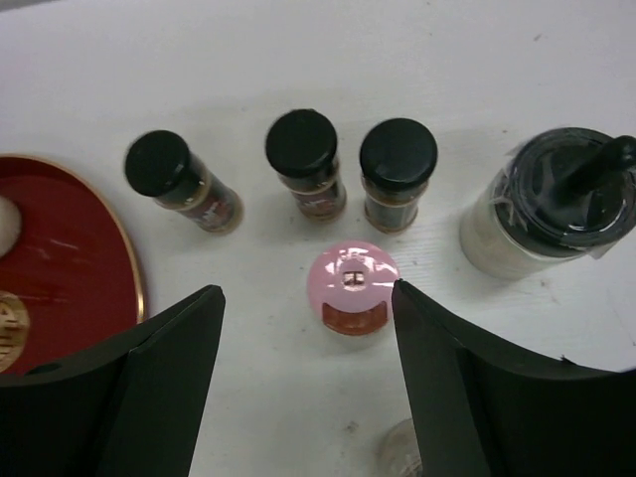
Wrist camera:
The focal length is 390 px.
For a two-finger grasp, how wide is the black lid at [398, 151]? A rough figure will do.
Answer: 4 cm
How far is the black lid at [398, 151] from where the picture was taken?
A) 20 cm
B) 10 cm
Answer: A
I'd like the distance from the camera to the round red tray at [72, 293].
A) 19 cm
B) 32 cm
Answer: B
